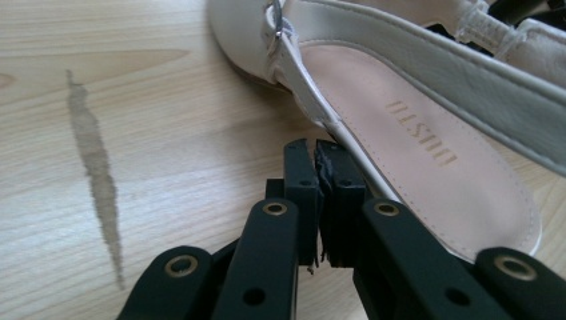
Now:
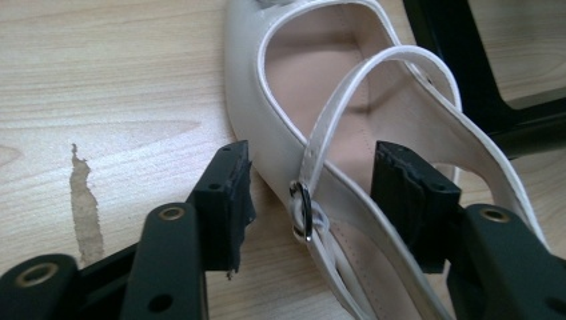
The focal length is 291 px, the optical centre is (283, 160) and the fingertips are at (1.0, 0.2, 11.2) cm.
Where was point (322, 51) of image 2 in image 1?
out of view
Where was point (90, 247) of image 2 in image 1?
[95, 162]
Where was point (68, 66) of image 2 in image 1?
[55, 5]
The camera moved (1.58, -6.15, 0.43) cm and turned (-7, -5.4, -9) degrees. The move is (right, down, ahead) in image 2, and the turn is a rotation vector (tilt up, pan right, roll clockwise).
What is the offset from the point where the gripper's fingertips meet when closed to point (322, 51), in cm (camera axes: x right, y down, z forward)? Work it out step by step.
In image 1: out of view, so can't triangulate
Depth ≈ 16.2 cm
Right of the camera = (x − centre x) × depth / focal length = (322 − 283) × 16.2 / 291 = 2.2 cm
Down from the camera = (y − centre y) × depth / focal length = (51 − 160) × 16.2 / 291 = -6.1 cm
Offset = (right, down, depth) − fingertips = (2.2, -6.1, 16.2) − (1.0, 0.2, 11.2) = (1.2, -6.3, 5.0) cm
Between the fingers? no
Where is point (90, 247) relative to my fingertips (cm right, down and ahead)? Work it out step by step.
In image 1: (95, 162)
Lens distortion: small
Corrected for the turn = (95, 162) rotated by (7, 5.4, 9) degrees = (134, 101)
Disparity in y = 101 − 247 = -146 px
Pixels from centre = 101 − 160 = -59 px
Depth = (focal length × move down − pixels from centre × move ahead) / disparity = (291 × (-6.15) − (-59) × 0.43) / (-146) = (-1789.65 − (-25.37)) / (-146) = -1764.28 / (-146) = 12.1 cm
Right of the camera = (x − centre x) × depth / focal length = (90 − 283) × 12.1 / 291 = -8.0 cm
Down from the camera = (y − centre y) × depth / focal length = (247 − 160) × 12.1 / 291 = 3.6 cm
Offset = (right, down, depth) − fingertips = (-8.0, 3.6, 12.1) − (1.0, 0.2, 11.2) = (-9.0, 3.4, 0.9) cm
Between the fingers? no
